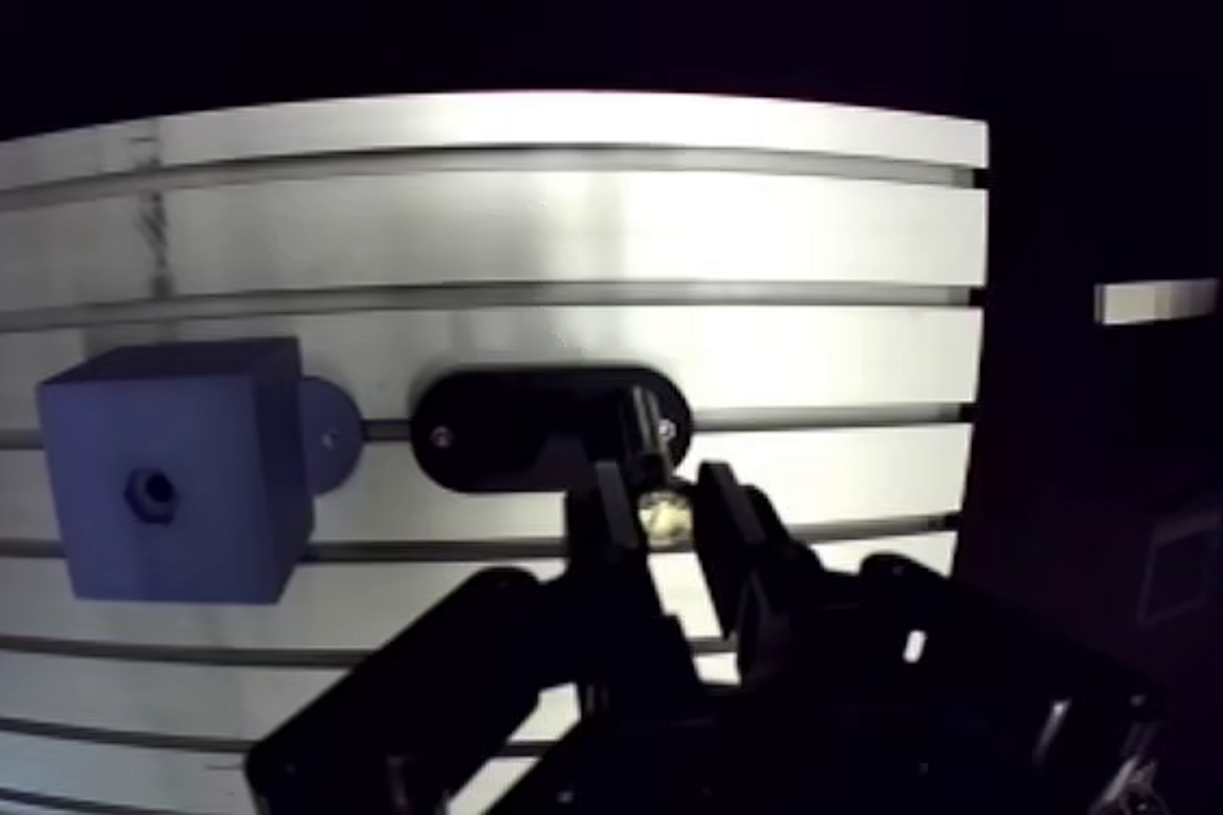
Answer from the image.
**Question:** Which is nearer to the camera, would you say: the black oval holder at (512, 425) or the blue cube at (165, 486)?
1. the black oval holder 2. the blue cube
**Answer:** 2

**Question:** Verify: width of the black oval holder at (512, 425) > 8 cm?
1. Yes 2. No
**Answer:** 2

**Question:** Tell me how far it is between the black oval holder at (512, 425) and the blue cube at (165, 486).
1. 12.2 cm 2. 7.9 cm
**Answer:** 1

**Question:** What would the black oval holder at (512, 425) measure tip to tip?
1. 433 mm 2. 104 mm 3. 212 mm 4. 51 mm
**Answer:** 2

